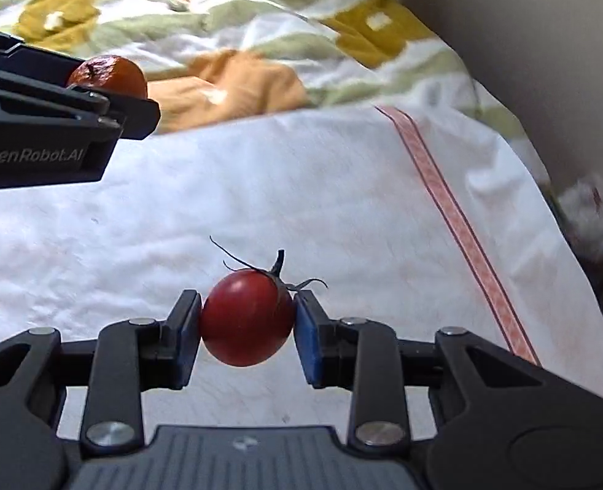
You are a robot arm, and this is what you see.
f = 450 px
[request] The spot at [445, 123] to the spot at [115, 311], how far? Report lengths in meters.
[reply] Around 0.309 m.
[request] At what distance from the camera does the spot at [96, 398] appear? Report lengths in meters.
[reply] Around 0.066 m.
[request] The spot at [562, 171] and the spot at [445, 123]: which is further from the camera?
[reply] The spot at [562, 171].
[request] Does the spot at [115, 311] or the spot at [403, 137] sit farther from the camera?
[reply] The spot at [403, 137].
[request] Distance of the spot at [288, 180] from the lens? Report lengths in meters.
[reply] Around 0.360 m.
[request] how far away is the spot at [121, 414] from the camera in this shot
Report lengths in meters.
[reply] Around 0.063 m.
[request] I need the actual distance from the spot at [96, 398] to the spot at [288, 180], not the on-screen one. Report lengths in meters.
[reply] Around 0.304 m.
